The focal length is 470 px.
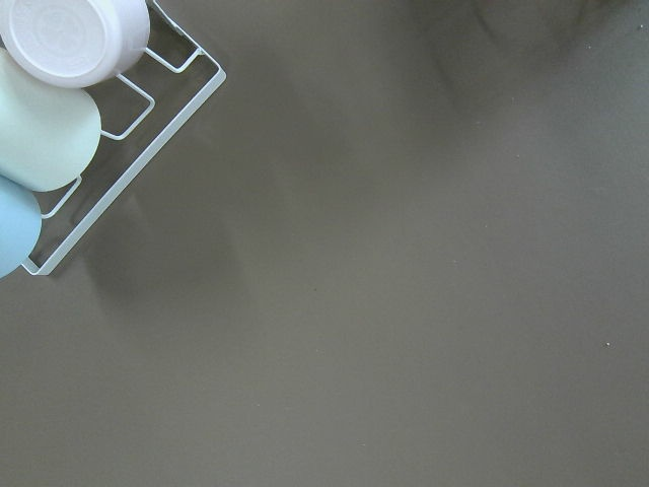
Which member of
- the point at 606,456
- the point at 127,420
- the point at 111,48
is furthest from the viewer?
the point at 127,420

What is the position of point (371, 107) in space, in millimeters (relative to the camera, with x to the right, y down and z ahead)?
(37, -110, 372)

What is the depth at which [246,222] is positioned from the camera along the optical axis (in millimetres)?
378

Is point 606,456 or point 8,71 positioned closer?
point 8,71

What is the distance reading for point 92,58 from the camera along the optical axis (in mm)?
251

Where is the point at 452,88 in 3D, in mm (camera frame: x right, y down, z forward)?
(99, -122, 365)

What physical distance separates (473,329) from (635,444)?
0.14m

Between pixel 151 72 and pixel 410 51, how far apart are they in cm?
21.3

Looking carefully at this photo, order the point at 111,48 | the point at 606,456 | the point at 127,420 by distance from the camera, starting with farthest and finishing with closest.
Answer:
the point at 127,420
the point at 606,456
the point at 111,48

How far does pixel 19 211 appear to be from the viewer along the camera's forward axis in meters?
0.30

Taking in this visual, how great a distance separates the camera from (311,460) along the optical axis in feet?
1.18

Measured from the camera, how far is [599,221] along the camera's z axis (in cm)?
34.5

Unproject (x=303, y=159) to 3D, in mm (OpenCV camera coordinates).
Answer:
(-17, -69, 375)

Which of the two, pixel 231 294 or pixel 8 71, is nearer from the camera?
pixel 8 71

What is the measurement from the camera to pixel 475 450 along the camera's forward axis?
0.34 m

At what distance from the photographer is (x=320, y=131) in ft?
1.23

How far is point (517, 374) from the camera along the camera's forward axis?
345mm

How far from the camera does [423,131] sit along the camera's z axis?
1.199 feet

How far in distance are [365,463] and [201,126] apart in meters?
0.29

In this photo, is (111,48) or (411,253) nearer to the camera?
(111,48)

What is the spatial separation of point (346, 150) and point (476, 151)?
0.325 feet

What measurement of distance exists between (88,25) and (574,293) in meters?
0.35

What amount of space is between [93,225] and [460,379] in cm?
31.9
